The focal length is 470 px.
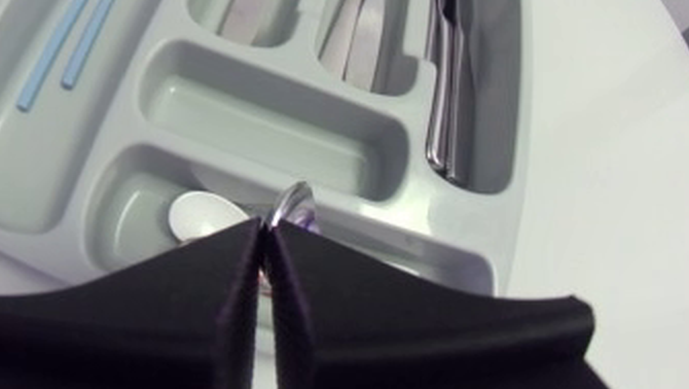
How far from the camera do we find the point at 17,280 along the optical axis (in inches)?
7.11

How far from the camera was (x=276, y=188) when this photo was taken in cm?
19.5

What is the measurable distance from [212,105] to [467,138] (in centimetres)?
15.1

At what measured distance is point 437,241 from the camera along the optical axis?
216 mm

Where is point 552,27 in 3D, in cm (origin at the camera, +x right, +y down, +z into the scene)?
(18.3, -13.2, 35.5)

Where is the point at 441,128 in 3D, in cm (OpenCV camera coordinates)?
(5.7, -3.7, 26.9)

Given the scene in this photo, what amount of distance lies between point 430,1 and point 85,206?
0.25 meters

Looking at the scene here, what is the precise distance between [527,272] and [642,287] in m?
0.13

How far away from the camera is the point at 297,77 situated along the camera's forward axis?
20.5cm

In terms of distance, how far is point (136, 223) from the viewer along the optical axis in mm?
205

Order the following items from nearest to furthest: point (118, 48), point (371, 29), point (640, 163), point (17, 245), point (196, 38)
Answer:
1. point (17, 245)
2. point (196, 38)
3. point (118, 48)
4. point (371, 29)
5. point (640, 163)

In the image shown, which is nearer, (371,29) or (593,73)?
(371,29)

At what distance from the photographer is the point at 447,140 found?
270mm

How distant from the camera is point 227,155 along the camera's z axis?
7.50 inches

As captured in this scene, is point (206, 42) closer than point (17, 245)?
No

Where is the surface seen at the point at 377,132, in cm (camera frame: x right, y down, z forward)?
(1.6, -3.0, 22.9)

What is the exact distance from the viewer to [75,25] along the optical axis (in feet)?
0.71

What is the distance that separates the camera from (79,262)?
0.17 meters

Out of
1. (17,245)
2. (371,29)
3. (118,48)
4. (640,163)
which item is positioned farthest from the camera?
(640,163)

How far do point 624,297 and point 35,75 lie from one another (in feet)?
1.36

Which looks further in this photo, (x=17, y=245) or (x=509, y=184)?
(x=509, y=184)

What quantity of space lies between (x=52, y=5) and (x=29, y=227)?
0.410 ft

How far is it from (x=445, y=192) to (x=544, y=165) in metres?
0.13
